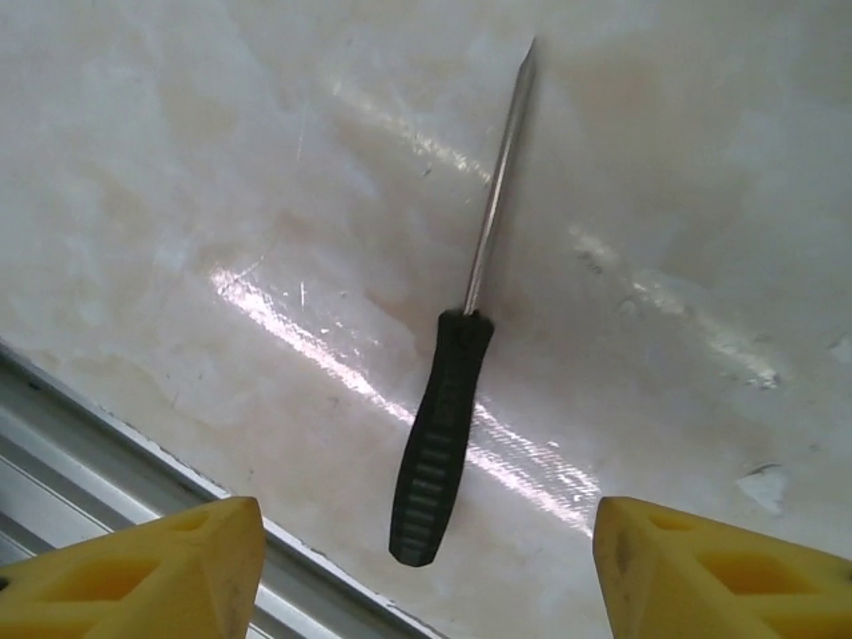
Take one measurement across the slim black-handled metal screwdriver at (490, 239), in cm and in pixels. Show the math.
True size ~ 14.3 cm
Opposite edges: (406, 565), (536, 64)
Size in pixels = sqrt((536 - 406)**2 + (565 - 64)**2) = 518 px
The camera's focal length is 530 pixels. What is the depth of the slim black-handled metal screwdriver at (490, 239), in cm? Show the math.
Depth = focal length * true size / size in pixels = 530 * 14.3 / 518 = 14.6 cm
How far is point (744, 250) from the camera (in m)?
0.134
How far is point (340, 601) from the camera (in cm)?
18.0
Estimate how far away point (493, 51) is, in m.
0.134
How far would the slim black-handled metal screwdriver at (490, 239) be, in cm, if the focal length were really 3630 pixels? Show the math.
Depth = focal length * true size / size in pixels = 3630 * 14.3 / 518 = 100.2 cm
